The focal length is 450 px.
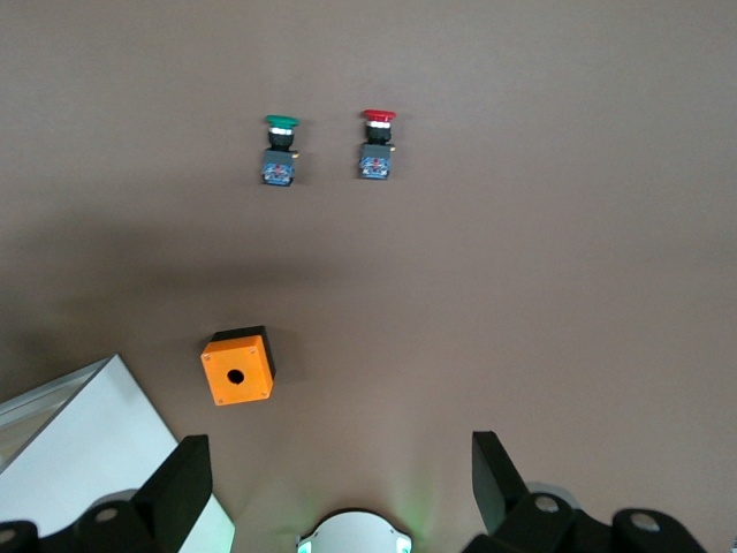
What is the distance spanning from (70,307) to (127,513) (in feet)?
1.986

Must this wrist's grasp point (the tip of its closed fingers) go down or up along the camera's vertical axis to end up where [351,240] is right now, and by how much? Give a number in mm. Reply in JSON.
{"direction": "up", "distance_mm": 110}

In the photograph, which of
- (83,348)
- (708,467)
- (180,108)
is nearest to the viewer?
(180,108)

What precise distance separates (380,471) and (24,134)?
0.671 meters

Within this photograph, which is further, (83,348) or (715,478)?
(715,478)

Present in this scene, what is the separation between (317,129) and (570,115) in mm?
311

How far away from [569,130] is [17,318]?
766 mm

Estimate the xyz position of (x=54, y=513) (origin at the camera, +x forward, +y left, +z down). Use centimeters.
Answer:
(43.1, 30.9, 22.9)

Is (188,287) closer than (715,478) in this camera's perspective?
Yes

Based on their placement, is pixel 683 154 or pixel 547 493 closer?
pixel 547 493

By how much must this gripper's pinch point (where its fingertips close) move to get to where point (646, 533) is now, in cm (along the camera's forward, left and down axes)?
(-7.2, -6.8, -0.7)

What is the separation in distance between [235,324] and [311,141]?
269 mm

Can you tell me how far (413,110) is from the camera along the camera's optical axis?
21.02 inches

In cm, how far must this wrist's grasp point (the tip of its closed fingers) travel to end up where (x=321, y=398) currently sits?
51.6

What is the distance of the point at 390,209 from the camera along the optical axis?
1.879ft

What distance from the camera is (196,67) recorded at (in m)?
0.508

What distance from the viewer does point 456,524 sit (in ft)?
2.491

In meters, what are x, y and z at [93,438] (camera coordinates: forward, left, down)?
(0.515, 0.324, 0.187)

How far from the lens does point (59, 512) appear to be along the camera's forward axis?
43.6cm

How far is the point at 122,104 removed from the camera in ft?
1.699

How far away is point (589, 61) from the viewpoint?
523 mm

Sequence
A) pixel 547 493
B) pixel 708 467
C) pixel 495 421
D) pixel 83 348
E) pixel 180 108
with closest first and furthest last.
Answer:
pixel 547 493
pixel 180 108
pixel 83 348
pixel 495 421
pixel 708 467

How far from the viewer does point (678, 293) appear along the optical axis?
24.80 inches

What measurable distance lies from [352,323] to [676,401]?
52.6 centimetres

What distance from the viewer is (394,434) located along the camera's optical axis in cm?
69.1

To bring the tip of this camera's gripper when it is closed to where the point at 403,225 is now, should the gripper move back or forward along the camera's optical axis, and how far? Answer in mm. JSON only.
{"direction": "forward", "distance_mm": 417}

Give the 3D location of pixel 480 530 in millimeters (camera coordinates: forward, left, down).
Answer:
(766, -190, 437)
